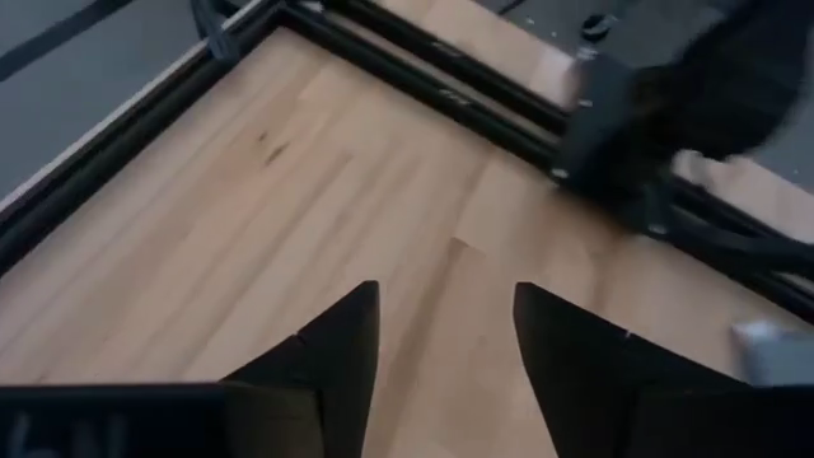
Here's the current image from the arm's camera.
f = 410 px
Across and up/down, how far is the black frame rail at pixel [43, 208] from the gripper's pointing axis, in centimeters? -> 26.1 centimeters to the left, 2.4 centimeters down
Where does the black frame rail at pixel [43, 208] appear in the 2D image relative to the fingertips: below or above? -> above
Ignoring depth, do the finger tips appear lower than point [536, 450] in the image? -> no
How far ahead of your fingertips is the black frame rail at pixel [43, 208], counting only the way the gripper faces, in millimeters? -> 170 millimeters
